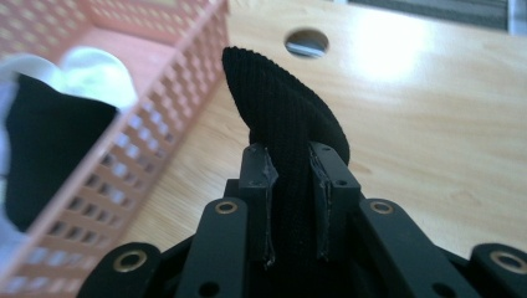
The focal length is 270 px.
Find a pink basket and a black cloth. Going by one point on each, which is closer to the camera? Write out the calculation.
Pink basket: at (165, 37), depth ≈ 30.3 cm
Black cloth: at (57, 122), depth ≈ 22.6 cm
Depths: 22.6 < 30.3
Closer: black cloth
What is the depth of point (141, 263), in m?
0.058
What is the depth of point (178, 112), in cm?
22.1
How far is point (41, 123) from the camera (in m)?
0.223
